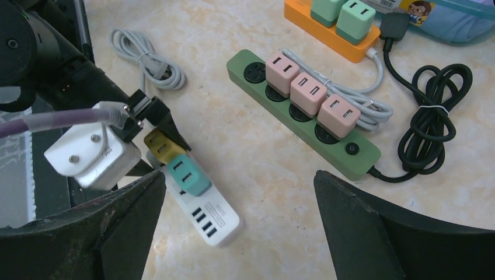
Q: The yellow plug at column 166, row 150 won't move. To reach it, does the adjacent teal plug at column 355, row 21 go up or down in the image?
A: down
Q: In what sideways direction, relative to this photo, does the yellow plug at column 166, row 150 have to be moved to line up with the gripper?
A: right
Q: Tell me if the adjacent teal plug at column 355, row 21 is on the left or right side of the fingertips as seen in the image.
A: right
